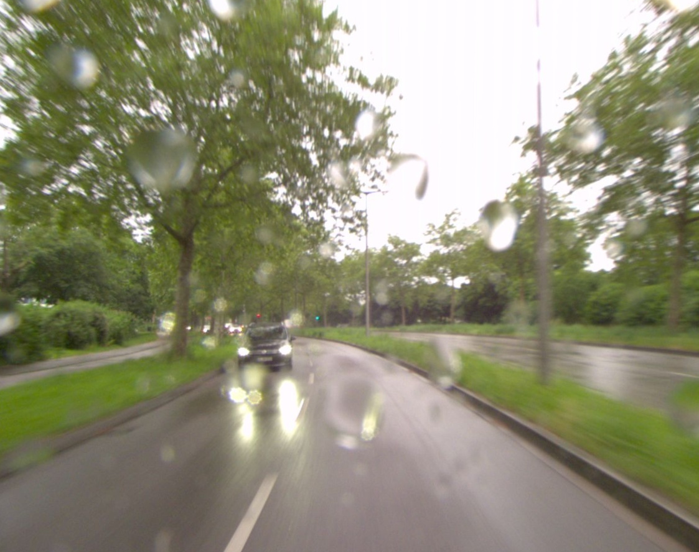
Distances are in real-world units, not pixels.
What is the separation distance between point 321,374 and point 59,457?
10741 mm

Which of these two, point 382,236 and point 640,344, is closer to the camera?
point 640,344

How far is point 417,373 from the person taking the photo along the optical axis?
51.3 feet

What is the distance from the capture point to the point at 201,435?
8680mm

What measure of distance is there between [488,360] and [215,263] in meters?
22.3

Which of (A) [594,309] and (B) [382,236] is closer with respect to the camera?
(A) [594,309]

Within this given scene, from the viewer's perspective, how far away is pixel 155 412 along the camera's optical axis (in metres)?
11.5

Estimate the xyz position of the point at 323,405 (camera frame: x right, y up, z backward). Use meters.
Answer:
(-0.48, -2.57, -11.00)

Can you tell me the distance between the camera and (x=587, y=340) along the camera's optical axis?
83.9 ft

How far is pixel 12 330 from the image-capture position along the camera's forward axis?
872 inches

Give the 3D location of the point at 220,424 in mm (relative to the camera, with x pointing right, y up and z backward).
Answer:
(-2177, -2536, -9554)

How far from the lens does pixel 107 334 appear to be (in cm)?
3456

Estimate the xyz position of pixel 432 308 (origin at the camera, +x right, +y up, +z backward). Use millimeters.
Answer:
(11714, -4672, -78690)

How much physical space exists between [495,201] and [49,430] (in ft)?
114

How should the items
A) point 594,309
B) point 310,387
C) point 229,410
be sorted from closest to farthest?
point 229,410, point 310,387, point 594,309

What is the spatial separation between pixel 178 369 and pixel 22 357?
7.57m

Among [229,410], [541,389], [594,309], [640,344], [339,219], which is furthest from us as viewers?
[594,309]

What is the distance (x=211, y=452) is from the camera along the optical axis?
7517 mm

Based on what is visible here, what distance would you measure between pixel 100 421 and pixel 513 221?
1246 inches

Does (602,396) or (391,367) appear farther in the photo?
(391,367)

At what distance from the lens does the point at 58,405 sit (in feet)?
35.8

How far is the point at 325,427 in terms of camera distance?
8.64 m

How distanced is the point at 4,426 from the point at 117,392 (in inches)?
108
